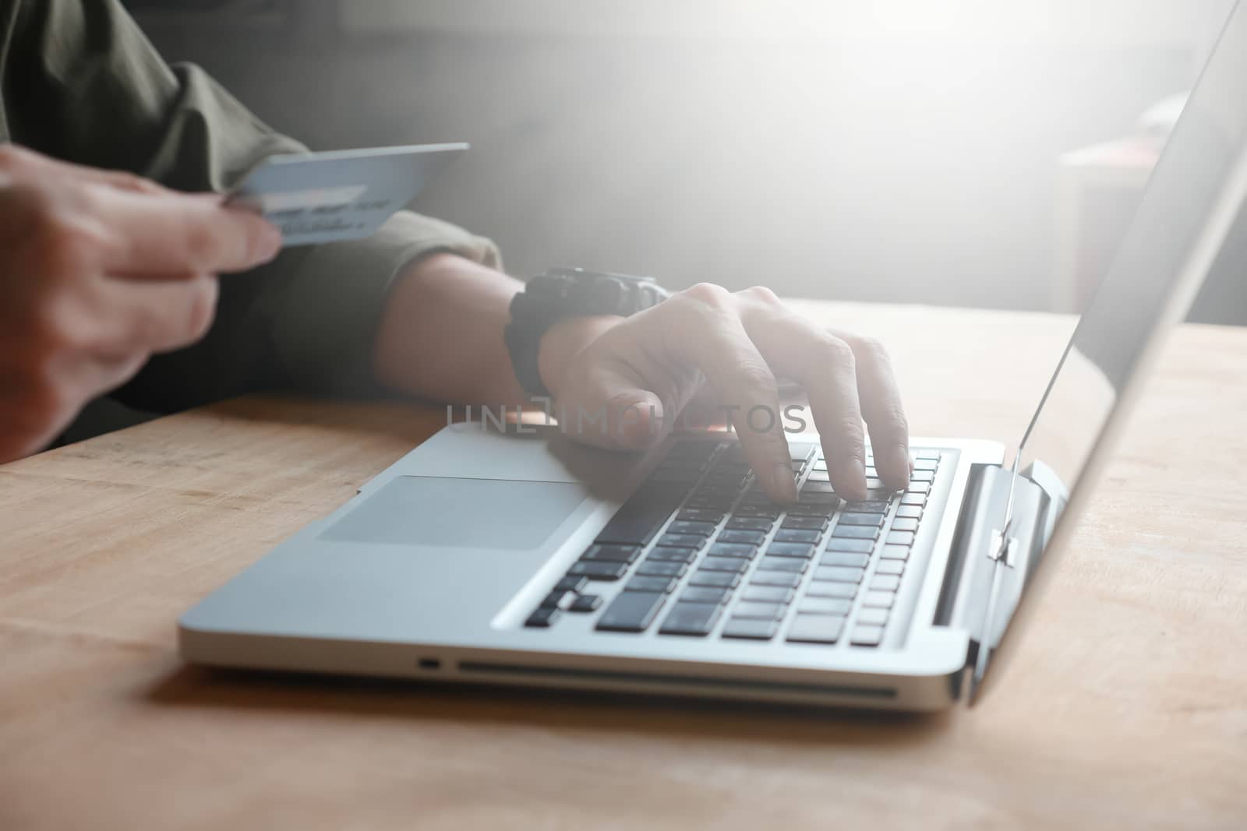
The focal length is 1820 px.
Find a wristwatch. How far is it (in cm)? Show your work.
Pixel: (569, 304)
Edge pixels: (506, 345), (651, 276)
Apparent span = √((651 - 506)² + (345 - 276)²) = 161 px
Physical span ≈ 7.1 cm
Distance from the camera = focal length · physical span / apparent span = 1820 · 7.1 / 161 = 80.3 cm
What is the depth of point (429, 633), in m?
0.52
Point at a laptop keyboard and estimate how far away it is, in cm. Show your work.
Pixel: (746, 552)
Edge pixels: (529, 616), (914, 537)
Apparent span = √((914 - 529)² + (616 - 537)²) = 393 px
Physical span ≈ 12.4 cm
Distance from the camera = focal length · physical span / apparent span = 1820 · 12.4 / 393 = 57.4 cm
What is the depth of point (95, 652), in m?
0.55
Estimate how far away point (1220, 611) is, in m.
0.58
